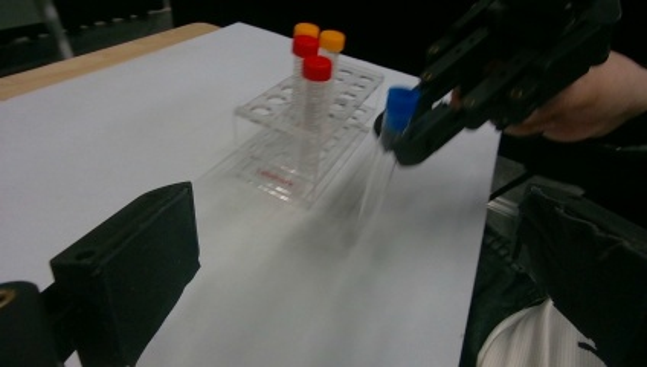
- Compute the real length of the blue cap. Answer in inches. Roughly is fine.
- 1 inch.
- Distance of the blue cap from the lens, in inches? Roughly is fine.
- 7 inches.
- How about the blue cap, does it exceed 1 inch across? True or false?
- False.
